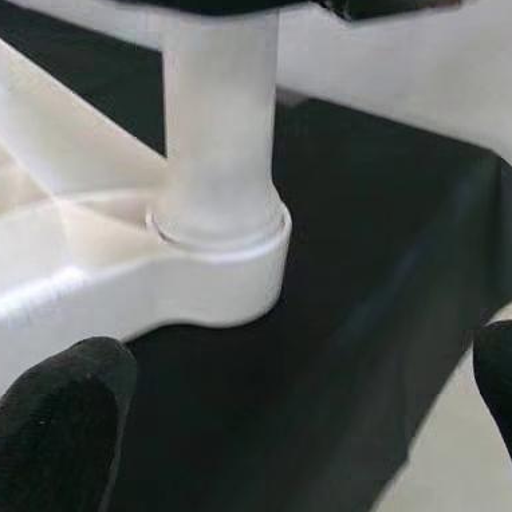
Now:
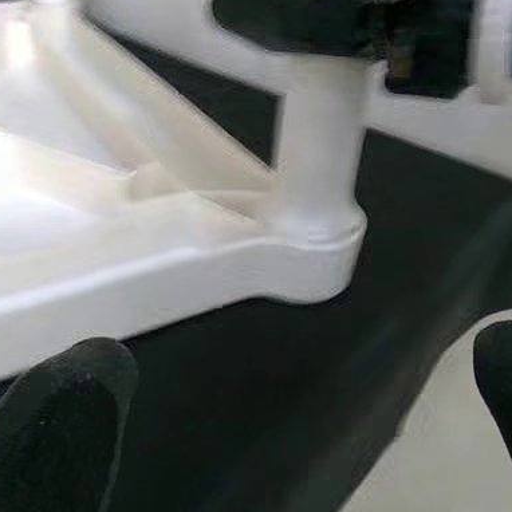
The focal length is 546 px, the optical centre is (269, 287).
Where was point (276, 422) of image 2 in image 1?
[186, 507]
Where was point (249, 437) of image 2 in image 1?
out of view
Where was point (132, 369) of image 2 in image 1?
on the gripper
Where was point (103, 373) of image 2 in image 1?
on the gripper
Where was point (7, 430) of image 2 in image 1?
on the gripper
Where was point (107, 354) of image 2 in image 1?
on the gripper
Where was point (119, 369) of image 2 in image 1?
on the gripper
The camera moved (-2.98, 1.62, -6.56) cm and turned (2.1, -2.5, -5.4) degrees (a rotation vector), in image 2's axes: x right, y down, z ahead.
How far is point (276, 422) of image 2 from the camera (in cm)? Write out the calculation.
In image 1: (186, 507)
Lens distortion: small
Without the rotation = (186, 507) rotated by (-2.1, 2.5, 5.4) degrees = (188, 521)
Parallax in y = 521 - 422 = 99 px
Pixels from centre = 521 - 287 = 234 px
Depth = (focal length * move down - pixels from centre * move ahead) / parallax = (546 * 1.62 - 234 * (-6.56)) / 99 = (884.52 - (-1535.04)) / 99 = 2419.56 / 99 = 24.4 cm
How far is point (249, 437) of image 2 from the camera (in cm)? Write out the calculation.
In image 1: out of view, so can't triangulate
Depth: about 23.4 cm
